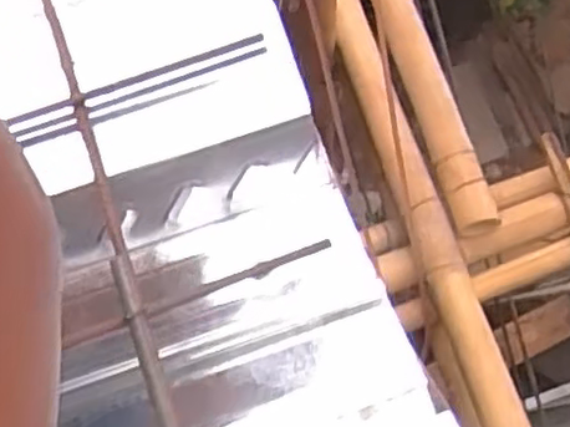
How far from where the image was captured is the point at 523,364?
2663 mm

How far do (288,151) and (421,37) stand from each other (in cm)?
114.7

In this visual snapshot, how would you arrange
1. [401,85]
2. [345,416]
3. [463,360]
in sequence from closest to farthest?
[345,416]
[463,360]
[401,85]

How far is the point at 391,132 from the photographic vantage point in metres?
1.580

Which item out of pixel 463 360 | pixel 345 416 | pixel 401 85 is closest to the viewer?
pixel 345 416

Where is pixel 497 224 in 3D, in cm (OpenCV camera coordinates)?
(39.6, 2.1, 152.3)

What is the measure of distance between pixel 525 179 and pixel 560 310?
126.1 cm

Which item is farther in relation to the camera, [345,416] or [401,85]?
[401,85]

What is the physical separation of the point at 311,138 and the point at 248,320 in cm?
12.7

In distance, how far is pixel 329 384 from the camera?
1.779 ft

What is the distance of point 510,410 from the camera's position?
1.405m

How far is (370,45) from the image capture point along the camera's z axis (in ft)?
5.354

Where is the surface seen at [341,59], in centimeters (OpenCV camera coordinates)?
(11.7, -31.8, 168.8)

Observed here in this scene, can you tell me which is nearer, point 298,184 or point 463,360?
point 298,184

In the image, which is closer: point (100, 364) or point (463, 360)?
point (100, 364)

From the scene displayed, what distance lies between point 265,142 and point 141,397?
184mm

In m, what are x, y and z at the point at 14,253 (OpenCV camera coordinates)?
(-0.087, 0.013, 0.275)

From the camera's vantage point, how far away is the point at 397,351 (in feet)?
1.774

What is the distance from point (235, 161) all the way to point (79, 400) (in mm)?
182

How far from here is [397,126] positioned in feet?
5.198

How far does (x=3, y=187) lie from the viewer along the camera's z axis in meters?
0.270

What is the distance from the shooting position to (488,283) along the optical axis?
156.7cm

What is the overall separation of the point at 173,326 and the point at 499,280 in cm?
111.7
